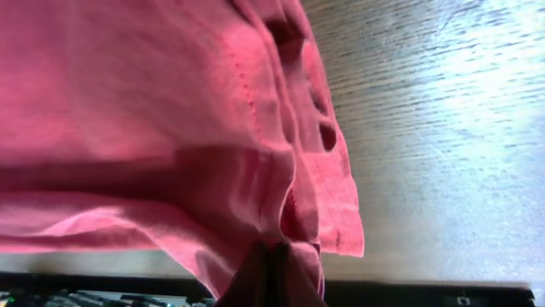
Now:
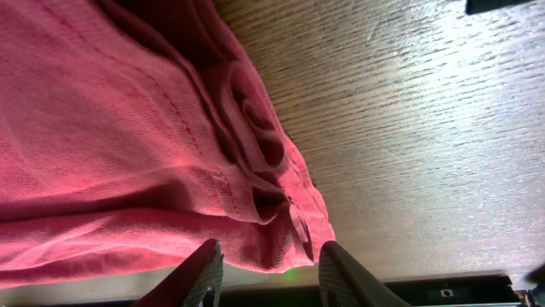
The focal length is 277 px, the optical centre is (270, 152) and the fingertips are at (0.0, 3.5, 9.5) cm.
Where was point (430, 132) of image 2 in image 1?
[482, 130]
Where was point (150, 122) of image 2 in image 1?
[213, 95]
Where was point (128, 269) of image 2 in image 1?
[151, 245]
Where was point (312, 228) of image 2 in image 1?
[342, 220]
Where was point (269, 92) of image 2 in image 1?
[328, 76]
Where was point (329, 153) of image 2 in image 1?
[373, 145]
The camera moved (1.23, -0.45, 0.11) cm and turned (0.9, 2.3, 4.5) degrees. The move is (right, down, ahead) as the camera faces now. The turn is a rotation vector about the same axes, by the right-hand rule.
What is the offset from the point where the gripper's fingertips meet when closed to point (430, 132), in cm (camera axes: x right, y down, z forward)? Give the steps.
Same point in image 1: (482, 130)
Lens distortion: small
Corrected for the turn = (482, 130) rotated by (-0.9, -2.3, -4.5) degrees = (462, 119)
Disparity in x = 462 − 430 = 32 px
Pixels from centre = 462 − 270 = 192 px
Depth = (focal length × move right − pixels from centre × move ahead) / disparity = (277 × 1.23 − 192 × 0.11) / 32 = (340.71 − 21.12) / 32 = 319.59 / 32 = 10.0 cm
Right of the camera = (x − centre x) × depth / focal length = (430 − 270) × 10.0 / 277 = 5.8 cm
Down from the camera = (y − centre y) × depth / focal length = (132 − 152) × 10.0 / 277 = -0.7 cm
Offset = (right, down, depth) − fingertips = (5.8, -0.7, 10.0) − (0.0, 3.5, 9.5) = (5.8, -4.2, 0.5) cm
Would closing now pinch that exact spot? no
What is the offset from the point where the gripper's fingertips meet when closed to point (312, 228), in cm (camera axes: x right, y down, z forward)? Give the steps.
Same point in image 1: (342, 220)
Lens distortion: small
Corrected for the turn = (342, 220) rotated by (-0.9, -2.3, -4.5) degrees = (336, 219)
Disparity in x = 336 − 312 = 24 px
Pixels from centre = 336 − 270 = 66 px
Depth = (focal length × move right − pixels from centre × move ahead) / disparity = (277 × 1.23 − 66 × 0.11) / 24 = (340.71 − 7.26) / 24 = 333.45 / 24 = 13.9 cm
Right of the camera = (x − centre x) × depth / focal length = (312 − 270) × 13.9 / 277 = 2.1 cm
Down from the camera = (y − centre y) × depth / focal length = (228 − 152) × 13.9 / 277 = 3.8 cm
Offset = (right, down, depth) − fingertips = (2.1, 3.8, 13.9) − (0.0, 3.5, 9.5) = (2.1, 0.3, 4.4) cm
Would closing now pinch that exact spot? no
